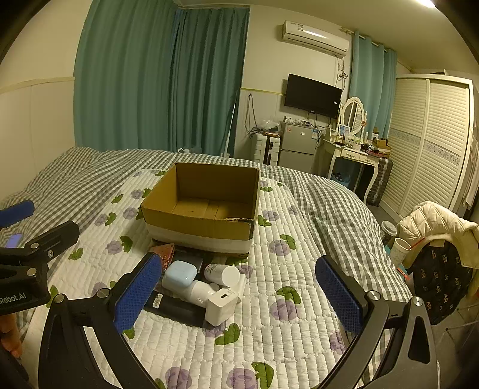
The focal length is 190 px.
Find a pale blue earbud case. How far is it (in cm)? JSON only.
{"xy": [179, 274], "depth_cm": 27.5}
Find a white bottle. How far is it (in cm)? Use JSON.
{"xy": [222, 273], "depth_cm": 28.6}
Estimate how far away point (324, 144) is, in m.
2.097
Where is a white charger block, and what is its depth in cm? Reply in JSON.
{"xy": [221, 305], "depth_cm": 23.1}
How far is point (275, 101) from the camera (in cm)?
203.0
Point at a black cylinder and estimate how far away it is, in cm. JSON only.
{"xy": [176, 308], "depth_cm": 25.3}
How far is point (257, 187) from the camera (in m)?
0.383
